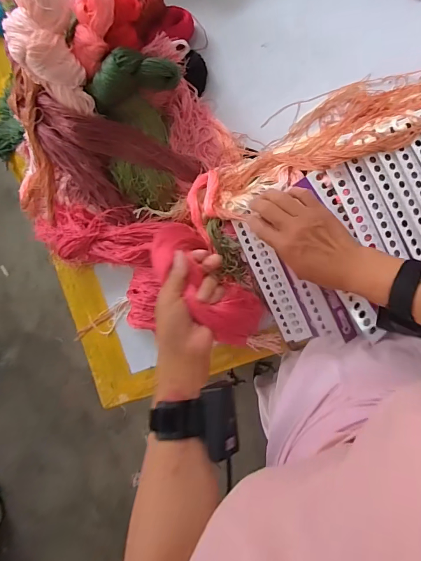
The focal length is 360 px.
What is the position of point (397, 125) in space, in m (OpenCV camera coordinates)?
(0.251, -0.205, 0.422)

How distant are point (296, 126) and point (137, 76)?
0.267 m

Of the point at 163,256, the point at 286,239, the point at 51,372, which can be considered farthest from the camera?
the point at 51,372

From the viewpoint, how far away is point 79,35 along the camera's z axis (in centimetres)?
47.3

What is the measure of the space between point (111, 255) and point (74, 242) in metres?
0.065

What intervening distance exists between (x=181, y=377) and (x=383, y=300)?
0.239m

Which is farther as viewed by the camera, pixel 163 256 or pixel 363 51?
pixel 363 51

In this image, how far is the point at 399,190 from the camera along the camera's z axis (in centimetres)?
43.1

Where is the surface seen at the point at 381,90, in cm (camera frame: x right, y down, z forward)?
(27.9, -31.0, 50.8)

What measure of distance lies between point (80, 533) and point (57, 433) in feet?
1.748

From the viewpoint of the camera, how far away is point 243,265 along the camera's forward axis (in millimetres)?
609

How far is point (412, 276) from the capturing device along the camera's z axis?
0.344m

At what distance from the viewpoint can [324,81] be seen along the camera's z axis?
556mm

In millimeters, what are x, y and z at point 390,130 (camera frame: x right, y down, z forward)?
(239, -198, 422)

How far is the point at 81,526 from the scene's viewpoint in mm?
2027

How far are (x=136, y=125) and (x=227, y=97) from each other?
6.71 inches

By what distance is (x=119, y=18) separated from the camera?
46.7 cm

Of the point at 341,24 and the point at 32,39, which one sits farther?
the point at 341,24

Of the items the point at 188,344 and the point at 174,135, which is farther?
the point at 174,135

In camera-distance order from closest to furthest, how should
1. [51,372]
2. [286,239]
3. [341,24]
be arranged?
[286,239] < [341,24] < [51,372]

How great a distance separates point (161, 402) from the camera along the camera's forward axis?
44.5 cm

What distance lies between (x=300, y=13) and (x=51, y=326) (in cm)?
155.6

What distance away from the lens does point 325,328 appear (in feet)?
1.740
